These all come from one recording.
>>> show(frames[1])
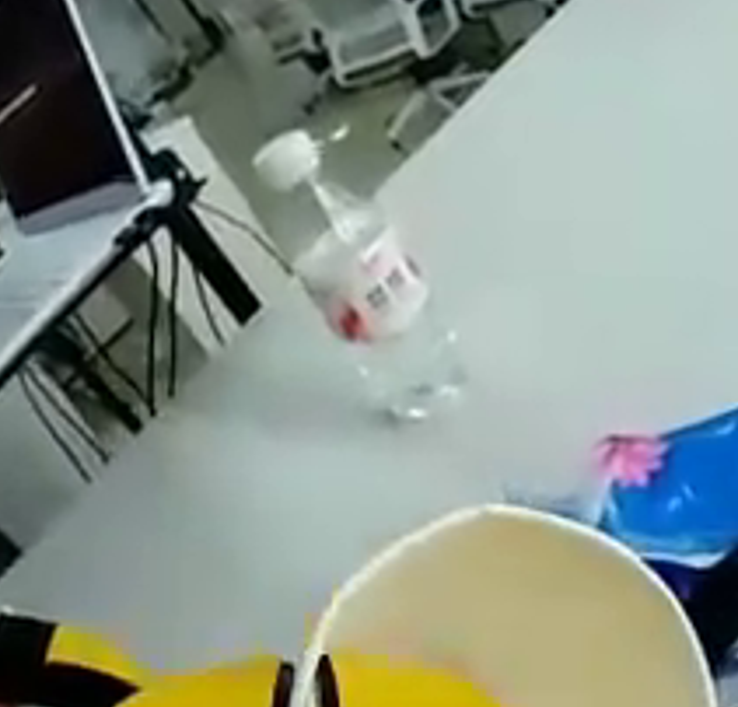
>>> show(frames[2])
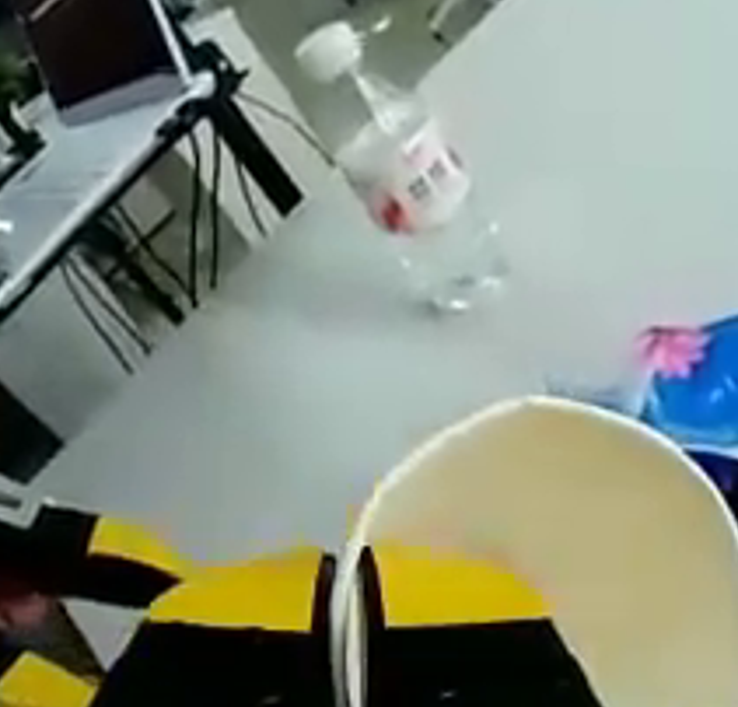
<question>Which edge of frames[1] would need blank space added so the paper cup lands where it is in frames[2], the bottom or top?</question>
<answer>bottom</answer>
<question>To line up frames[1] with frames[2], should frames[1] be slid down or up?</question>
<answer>up</answer>
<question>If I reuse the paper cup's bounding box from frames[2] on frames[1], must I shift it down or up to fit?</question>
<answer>down</answer>
